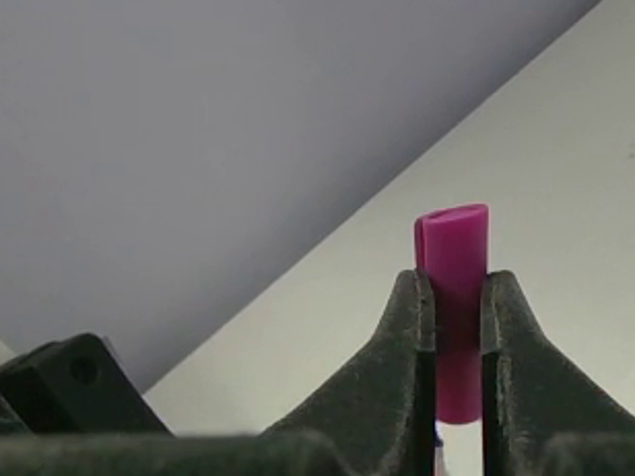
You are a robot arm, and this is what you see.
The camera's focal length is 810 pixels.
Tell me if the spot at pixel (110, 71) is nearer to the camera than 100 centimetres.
Yes.
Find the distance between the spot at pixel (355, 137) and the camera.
82.4 centimetres.
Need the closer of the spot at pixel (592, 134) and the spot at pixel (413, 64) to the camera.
The spot at pixel (592, 134).
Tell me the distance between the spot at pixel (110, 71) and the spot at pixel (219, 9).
10.8 centimetres.
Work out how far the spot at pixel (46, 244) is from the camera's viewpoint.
74.4 centimetres.
